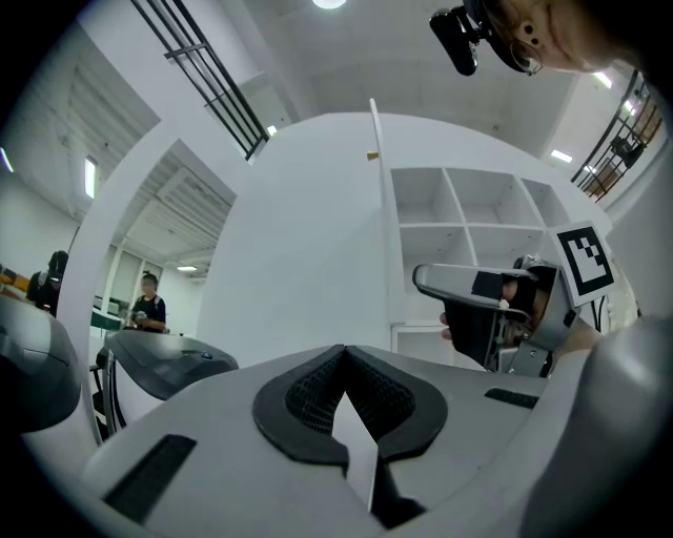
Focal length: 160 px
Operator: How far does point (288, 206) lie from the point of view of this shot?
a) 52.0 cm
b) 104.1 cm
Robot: b
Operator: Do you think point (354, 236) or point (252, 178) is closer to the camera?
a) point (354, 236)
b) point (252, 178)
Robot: a
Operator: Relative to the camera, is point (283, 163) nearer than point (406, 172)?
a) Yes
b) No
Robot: b
